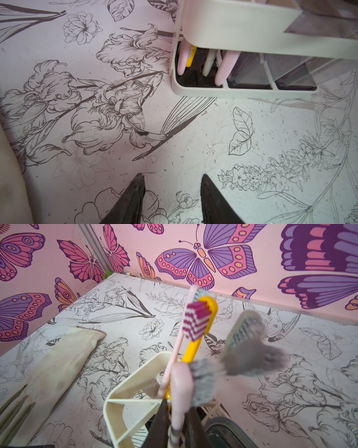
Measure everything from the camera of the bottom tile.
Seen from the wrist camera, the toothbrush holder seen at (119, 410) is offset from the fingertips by 5 cm left.
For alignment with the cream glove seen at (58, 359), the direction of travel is left.
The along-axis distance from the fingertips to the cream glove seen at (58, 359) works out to 17 cm.
